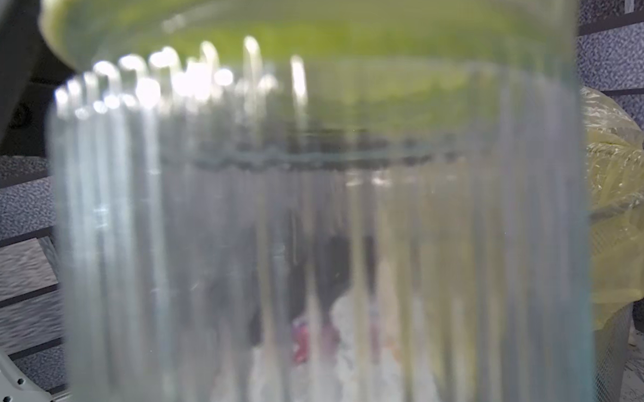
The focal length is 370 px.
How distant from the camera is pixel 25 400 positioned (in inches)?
14.48

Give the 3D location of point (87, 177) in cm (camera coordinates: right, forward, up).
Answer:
(-3.7, 6.0, 0.3)

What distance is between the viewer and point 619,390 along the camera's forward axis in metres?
0.33

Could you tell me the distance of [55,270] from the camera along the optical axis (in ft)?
2.11

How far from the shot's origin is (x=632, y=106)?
0.47 m

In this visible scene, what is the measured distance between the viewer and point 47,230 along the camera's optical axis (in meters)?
0.63

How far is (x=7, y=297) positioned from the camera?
0.64 metres

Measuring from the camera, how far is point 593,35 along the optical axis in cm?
50.2

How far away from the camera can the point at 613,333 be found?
291 mm

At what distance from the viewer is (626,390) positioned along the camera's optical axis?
40.3 cm
